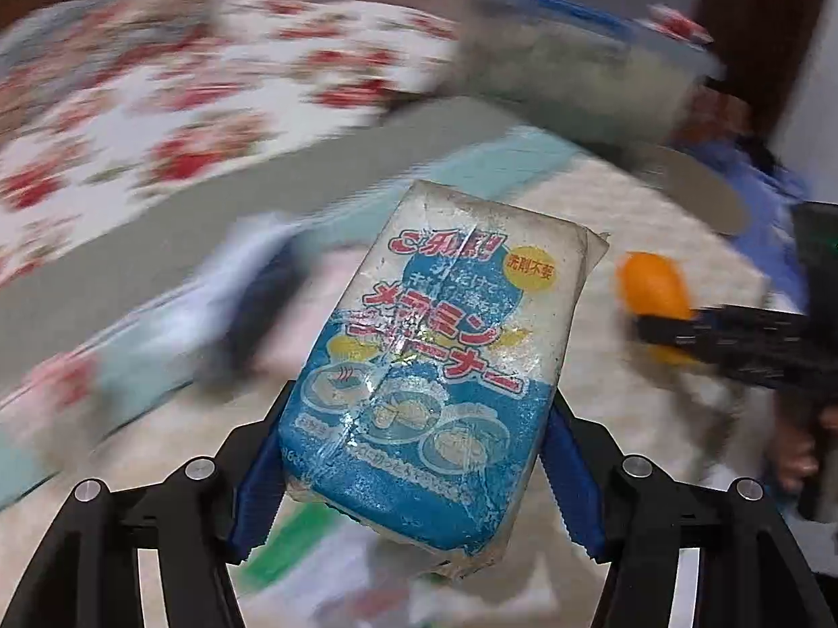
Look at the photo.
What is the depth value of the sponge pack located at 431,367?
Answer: 0.097 m
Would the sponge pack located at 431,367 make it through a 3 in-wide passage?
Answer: Yes
